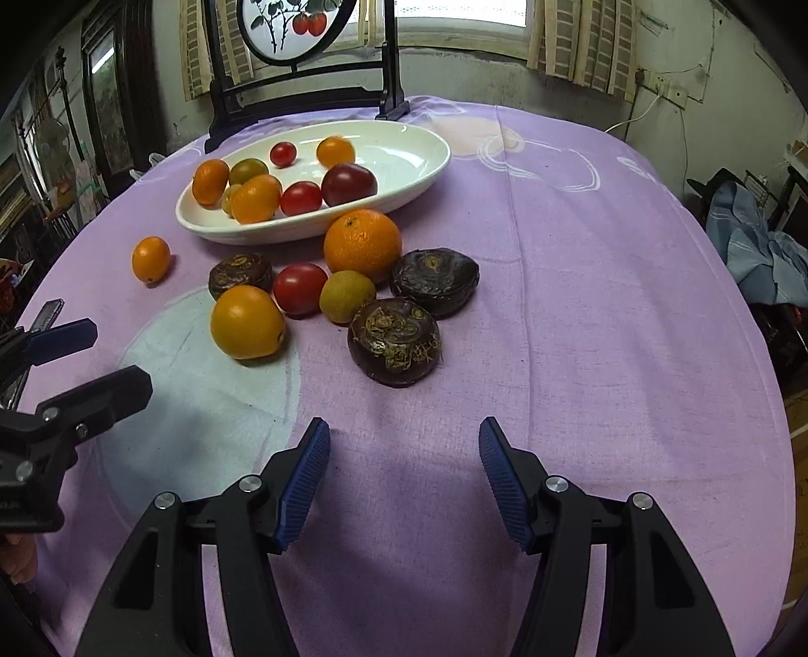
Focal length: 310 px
Can you tell whether the dark brown fruit seen at (394, 338) is broader than 6 centimeters?
no

Looking at this photo, is the red tomato seen at (298, 286) or the cherry tomato seen at (301, 197) farther from where the picture was taken?
the cherry tomato

